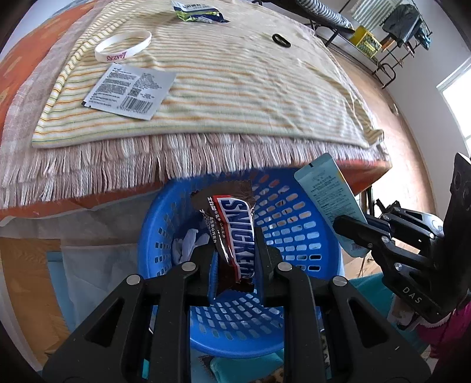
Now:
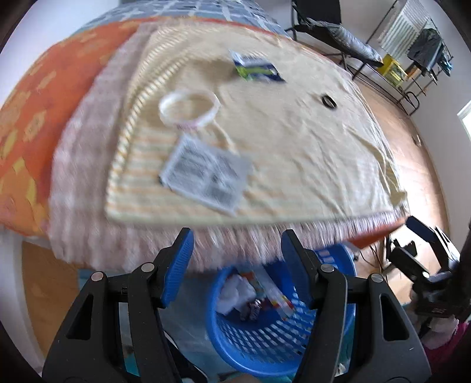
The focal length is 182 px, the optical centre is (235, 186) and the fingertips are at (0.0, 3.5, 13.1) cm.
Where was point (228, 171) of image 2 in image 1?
[150, 84]
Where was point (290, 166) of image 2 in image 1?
[226, 81]
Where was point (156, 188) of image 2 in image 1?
[79, 111]
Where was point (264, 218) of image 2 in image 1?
[186, 123]
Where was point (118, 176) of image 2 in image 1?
[50, 109]
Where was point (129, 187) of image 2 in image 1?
[57, 115]
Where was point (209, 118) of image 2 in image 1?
[139, 48]
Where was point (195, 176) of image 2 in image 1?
[116, 92]
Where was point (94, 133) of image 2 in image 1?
[40, 84]
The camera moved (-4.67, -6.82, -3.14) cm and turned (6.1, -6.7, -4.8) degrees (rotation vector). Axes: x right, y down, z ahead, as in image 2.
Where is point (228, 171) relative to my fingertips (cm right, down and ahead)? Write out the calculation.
In image 1: (150, 84)
Lens distortion: too large to triangulate
Depth by eye ≈ 18.3 cm
Right of the camera = (x − centre x) × depth ÷ focal length = (228 − 235) × 18.3 ÷ 182 = -0.7 cm
Down from the camera = (y − centre y) × depth ÷ focal length = (171 − 186) × 18.3 ÷ 182 = -1.5 cm
Offset = (right, down, depth) − fingertips = (-0.7, -1.5, 18.3) − (0.0, 3.5, 13.1) = (-0.7, -5.0, 5.2) cm
If I closed now, would that point be between the fingertips? no
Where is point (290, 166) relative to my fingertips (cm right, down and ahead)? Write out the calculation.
In image 1: (226, 81)
Lens distortion: too large to triangulate
Depth by eye ≈ 20.8 cm
Right of the camera ≈ 6.5 cm
Down from the camera ≈ -2.3 cm
Offset = (right, down, depth) − fingertips = (6.5, -2.3, 20.8) − (0.0, 3.5, 13.1) = (6.5, -5.8, 7.7) cm
If I closed now, would that point be between the fingertips? no
